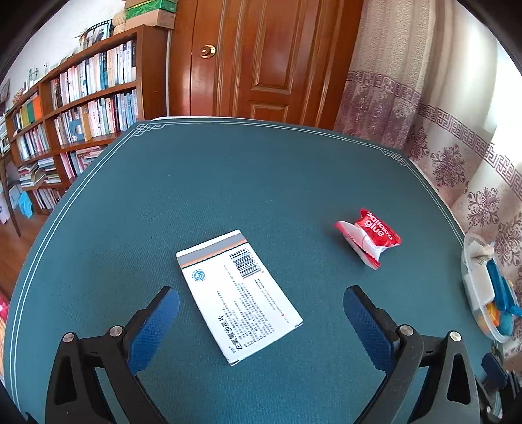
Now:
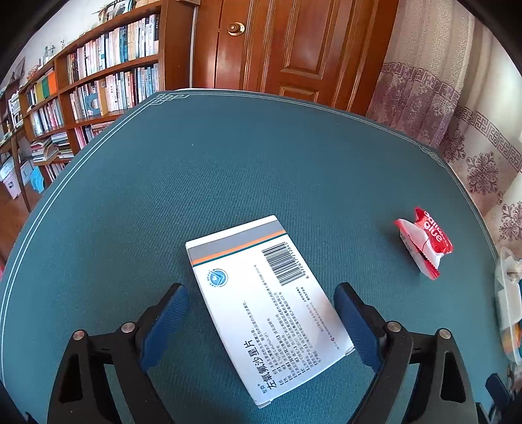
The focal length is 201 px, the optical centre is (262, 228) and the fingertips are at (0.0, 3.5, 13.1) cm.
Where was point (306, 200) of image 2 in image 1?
[263, 213]
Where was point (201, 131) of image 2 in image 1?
[176, 162]
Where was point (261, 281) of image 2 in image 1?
[229, 276]
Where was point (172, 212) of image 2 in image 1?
[161, 231]
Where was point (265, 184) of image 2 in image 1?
[230, 202]
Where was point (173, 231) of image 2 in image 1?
[162, 246]
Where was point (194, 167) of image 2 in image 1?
[174, 193]
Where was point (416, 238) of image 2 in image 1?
[355, 236]
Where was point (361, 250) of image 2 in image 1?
[307, 249]
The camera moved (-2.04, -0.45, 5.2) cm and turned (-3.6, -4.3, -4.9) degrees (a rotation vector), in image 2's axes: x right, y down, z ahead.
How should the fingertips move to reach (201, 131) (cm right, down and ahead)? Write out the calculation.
Same point in image 1: (176, 162)
Lens distortion: too large to triangulate
Depth ≈ 23.8 cm
Right of the camera ≈ -8.2 cm
Down from the camera ≈ -13.1 cm
From the fingertips = (right, down, depth) − fingertips = (-8.2, -13.1, 23.8) − (0.0, 3.5, 13.1) = (-8.2, -16.6, 10.7) cm
Between the fingers? no
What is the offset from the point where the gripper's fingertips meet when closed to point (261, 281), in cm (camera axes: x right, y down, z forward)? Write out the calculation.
Same point in image 1: (229, 276)
Lens distortion: too large to triangulate
Depth ≈ 10.9 cm
Right of the camera = (x − centre x) × depth / focal length = (261 − 262) × 10.9 / 201 = -0.1 cm
Down from the camera = (y − centre y) × depth / focal length = (281 − 228) × 10.9 / 201 = 2.9 cm
From the fingertips = (right, down, depth) − fingertips = (-0.1, 2.9, 10.9) − (0.0, 3.5, 13.1) = (-0.1, -0.6, -2.2) cm
Between the fingers? maybe
